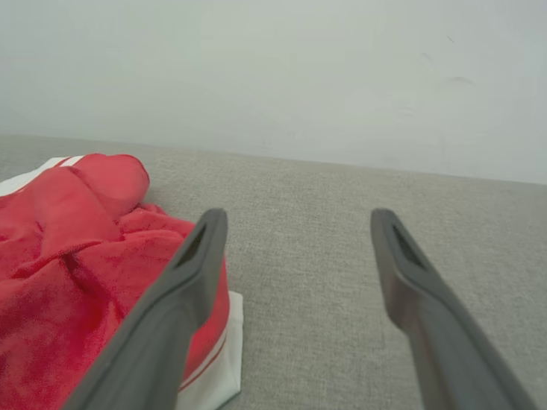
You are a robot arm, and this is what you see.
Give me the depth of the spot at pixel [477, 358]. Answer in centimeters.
6.1 cm
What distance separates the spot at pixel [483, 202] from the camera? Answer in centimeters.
33.6 cm
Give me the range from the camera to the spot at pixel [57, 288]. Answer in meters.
0.142 m
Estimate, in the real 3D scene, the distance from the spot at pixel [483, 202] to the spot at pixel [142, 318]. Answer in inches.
13.7 in
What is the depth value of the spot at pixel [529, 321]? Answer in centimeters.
21.3 cm
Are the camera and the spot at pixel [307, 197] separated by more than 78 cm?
no
